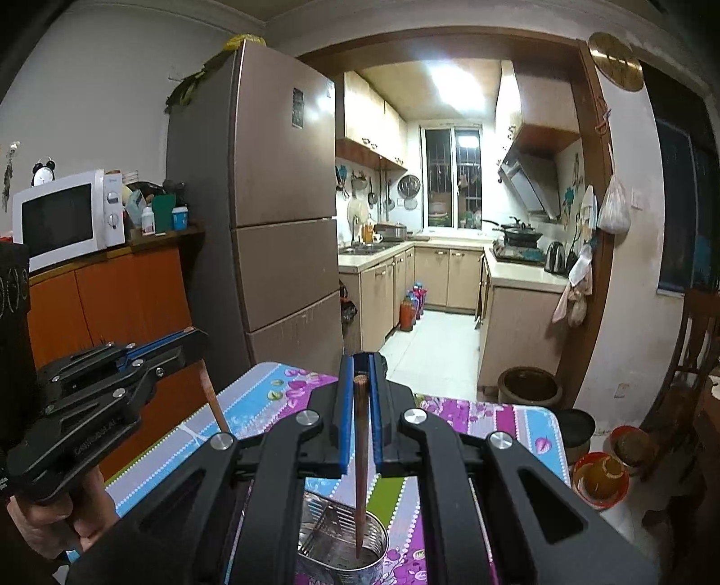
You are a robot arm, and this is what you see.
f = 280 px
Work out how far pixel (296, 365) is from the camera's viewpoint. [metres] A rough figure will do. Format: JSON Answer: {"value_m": 1.09}
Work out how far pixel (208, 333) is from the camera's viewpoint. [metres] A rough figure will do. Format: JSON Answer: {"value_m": 1.01}
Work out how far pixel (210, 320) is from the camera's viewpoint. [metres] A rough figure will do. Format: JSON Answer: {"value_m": 0.98}
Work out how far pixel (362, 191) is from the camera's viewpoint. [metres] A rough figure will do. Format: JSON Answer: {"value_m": 2.85}
